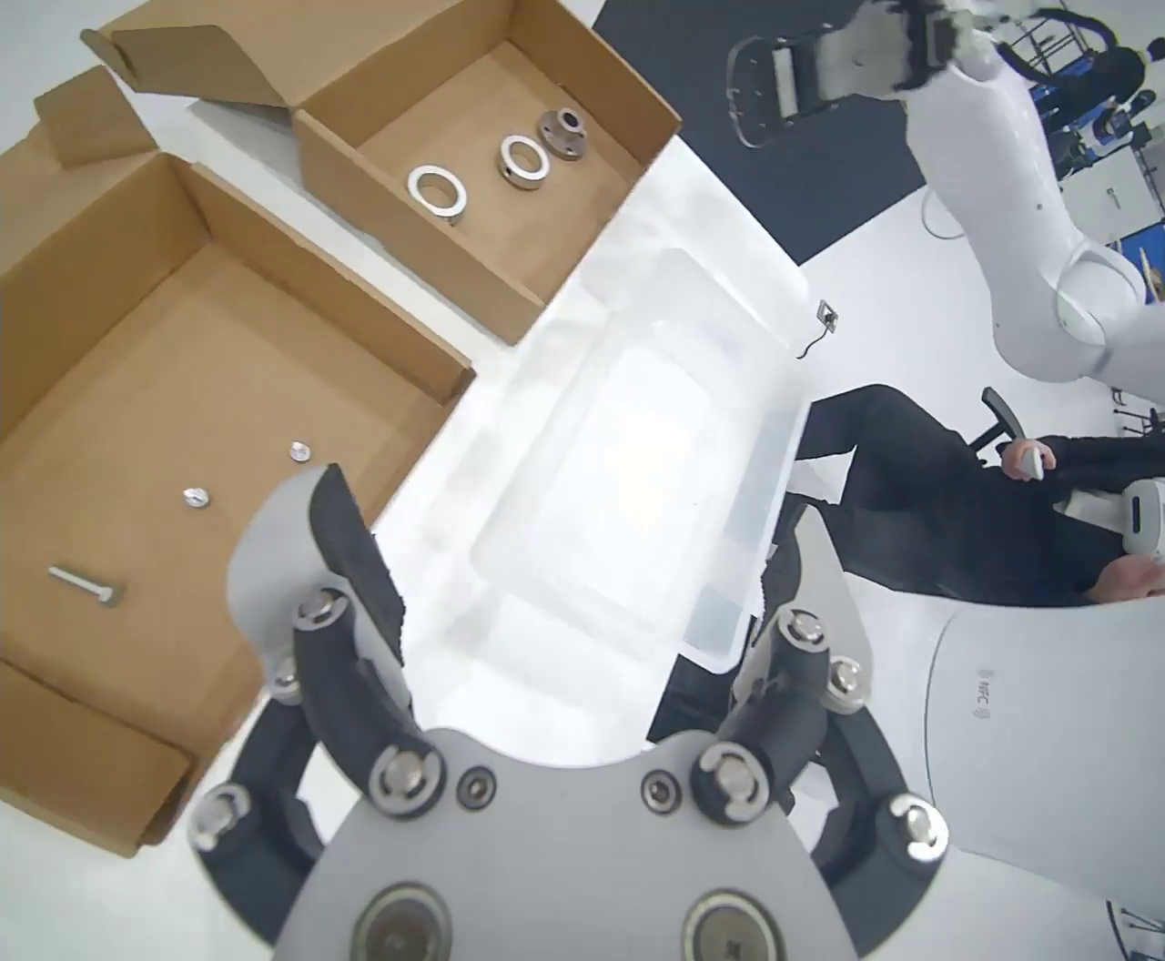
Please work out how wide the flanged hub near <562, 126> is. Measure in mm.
47 mm
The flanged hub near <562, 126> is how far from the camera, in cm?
43.0 cm
